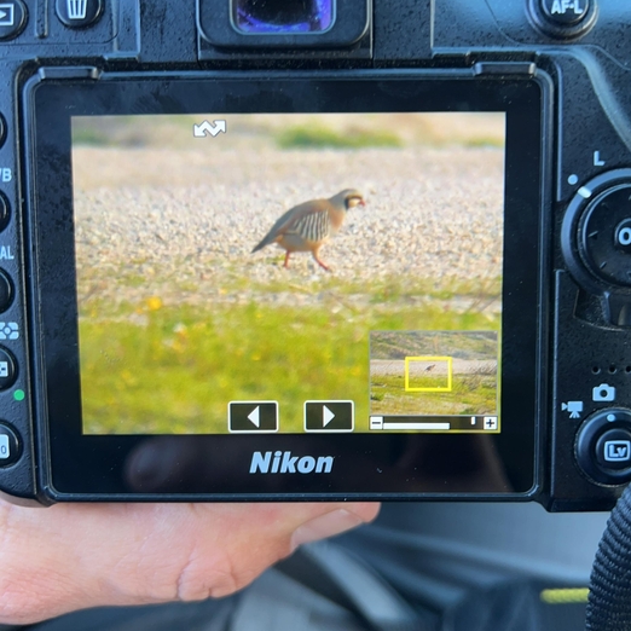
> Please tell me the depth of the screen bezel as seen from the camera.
0.199 meters.
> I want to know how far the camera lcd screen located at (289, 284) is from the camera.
0.194 meters.
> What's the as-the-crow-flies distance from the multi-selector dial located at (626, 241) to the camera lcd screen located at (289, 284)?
0.051 meters.
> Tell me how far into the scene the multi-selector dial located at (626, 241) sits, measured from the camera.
0.192 meters.
